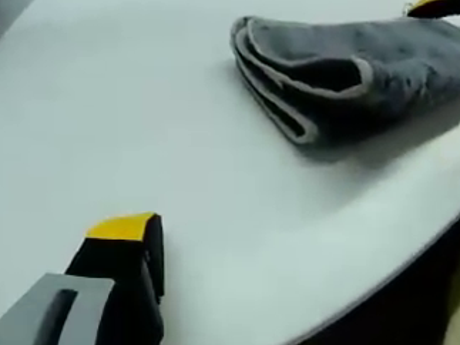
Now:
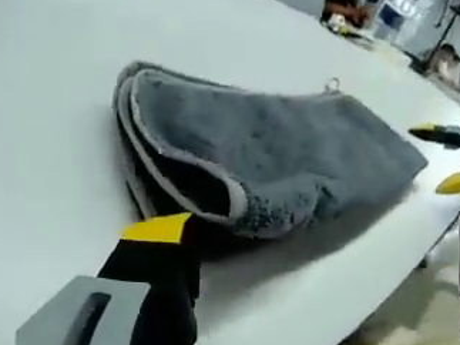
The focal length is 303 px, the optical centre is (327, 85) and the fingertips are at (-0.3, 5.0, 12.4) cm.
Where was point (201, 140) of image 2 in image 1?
[317, 59]
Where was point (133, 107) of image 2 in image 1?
[253, 45]
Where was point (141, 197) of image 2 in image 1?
[282, 104]
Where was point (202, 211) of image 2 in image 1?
[337, 92]
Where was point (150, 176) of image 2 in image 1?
[285, 85]
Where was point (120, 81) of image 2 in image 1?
[233, 34]
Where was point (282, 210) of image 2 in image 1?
[401, 75]
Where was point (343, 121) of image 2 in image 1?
[426, 31]
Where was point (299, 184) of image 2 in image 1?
[409, 63]
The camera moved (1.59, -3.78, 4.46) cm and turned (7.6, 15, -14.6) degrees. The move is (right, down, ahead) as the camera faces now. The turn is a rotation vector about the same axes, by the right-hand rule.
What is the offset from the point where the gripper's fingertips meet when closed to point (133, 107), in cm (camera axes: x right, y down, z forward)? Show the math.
Same point in image 1: (253, 45)
Lens distortion: too large to triangulate
Depth by eye ≈ 16.4 cm
Right of the camera ≈ -12.3 cm
Down from the camera ≈ 1.4 cm
Offset = (right, down, depth) - fingertips = (-12.3, 1.4, 16.4) - (-0.3, 5.0, 12.4) = (-12.0, -3.6, 4.0) cm
Would closing now pinch that exact spot? no
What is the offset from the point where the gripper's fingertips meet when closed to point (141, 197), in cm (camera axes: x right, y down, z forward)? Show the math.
Same point in image 1: (282, 104)
Lens distortion: too large to triangulate
Depth by eye ≈ 13.4 cm
Right of the camera ≈ -10.1 cm
Down from the camera ≈ 6.1 cm
Offset = (right, down, depth) - fingertips = (-10.1, 6.1, 13.4) - (-0.3, 5.0, 12.4) = (-9.8, 1.1, 1.0) cm
Would closing now pinch that exact spot? no
